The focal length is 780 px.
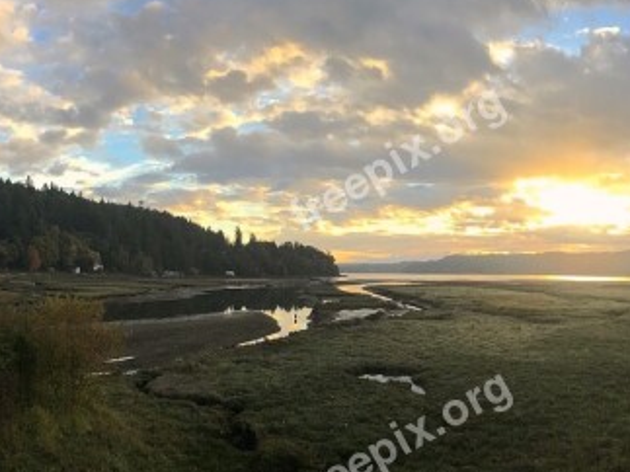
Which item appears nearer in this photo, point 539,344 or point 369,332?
point 539,344

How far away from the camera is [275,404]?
2907cm

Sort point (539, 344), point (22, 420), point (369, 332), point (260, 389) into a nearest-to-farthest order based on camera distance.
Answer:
1. point (22, 420)
2. point (260, 389)
3. point (539, 344)
4. point (369, 332)

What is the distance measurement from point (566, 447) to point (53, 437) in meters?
13.6

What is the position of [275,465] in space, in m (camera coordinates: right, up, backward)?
(-0.94, -6.21, -21.73)

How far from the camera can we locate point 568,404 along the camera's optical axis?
27314 mm

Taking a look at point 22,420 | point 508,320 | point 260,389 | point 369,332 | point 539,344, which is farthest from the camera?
point 508,320

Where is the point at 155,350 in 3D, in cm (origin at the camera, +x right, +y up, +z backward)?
(-945, -698, -5043)

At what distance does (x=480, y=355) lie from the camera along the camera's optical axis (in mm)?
41323

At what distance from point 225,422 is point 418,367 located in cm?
1452

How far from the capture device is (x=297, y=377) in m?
34.9

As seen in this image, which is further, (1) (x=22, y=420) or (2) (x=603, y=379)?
(2) (x=603, y=379)

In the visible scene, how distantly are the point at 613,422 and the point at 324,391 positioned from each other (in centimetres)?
1168

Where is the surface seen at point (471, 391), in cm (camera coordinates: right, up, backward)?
(636, -627, -3100)

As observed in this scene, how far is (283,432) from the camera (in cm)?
2479

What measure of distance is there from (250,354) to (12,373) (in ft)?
74.3

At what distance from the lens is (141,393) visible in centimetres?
3118

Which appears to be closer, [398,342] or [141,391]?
[141,391]

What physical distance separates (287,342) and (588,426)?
27562 mm

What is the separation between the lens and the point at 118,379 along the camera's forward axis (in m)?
35.0

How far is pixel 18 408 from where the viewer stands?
836 inches

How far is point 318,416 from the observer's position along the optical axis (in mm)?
26802

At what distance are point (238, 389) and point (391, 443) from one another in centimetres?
1048
